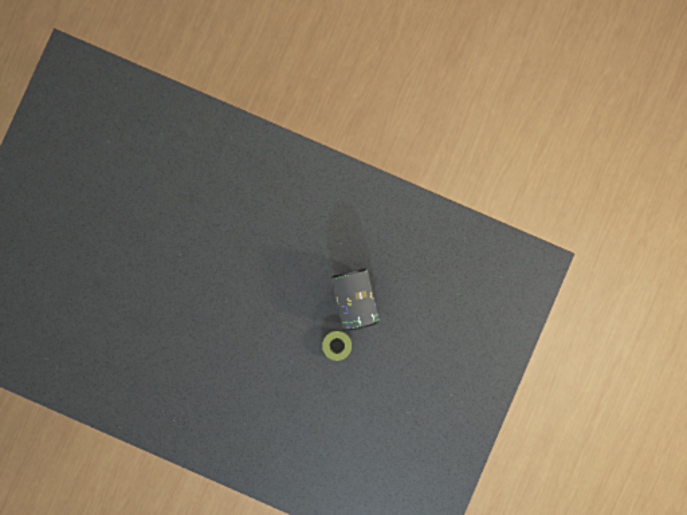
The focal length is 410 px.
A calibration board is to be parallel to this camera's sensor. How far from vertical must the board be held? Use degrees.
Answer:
89
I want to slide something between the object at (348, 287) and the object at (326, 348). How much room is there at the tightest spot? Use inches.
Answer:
0.5
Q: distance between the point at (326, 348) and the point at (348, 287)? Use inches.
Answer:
5.6
